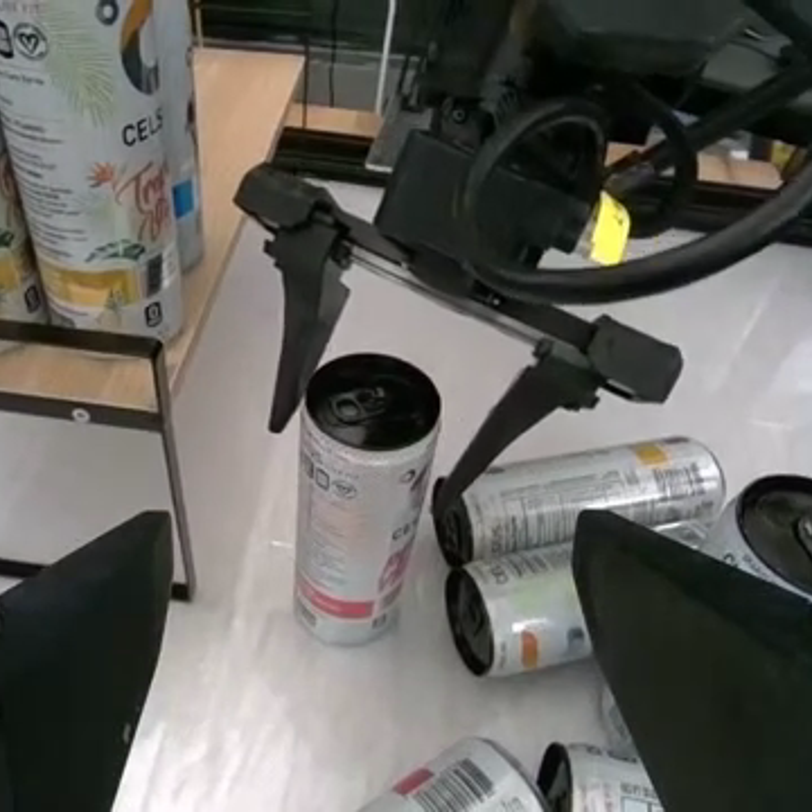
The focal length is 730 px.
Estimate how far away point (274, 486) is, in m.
0.461
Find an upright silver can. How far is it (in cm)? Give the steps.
Location: (359, 508)
Opposite edges: (299, 489), (423, 510)
Span in pixels = sqrt((423 - 299)**2 + (510 - 489)**2) = 126 px
True span ~ 5.3 cm
Depth = focal length * true span / span in pixels = 730 * 5.3 / 126 = 30.7 cm
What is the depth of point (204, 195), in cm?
41.3
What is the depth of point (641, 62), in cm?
20.8
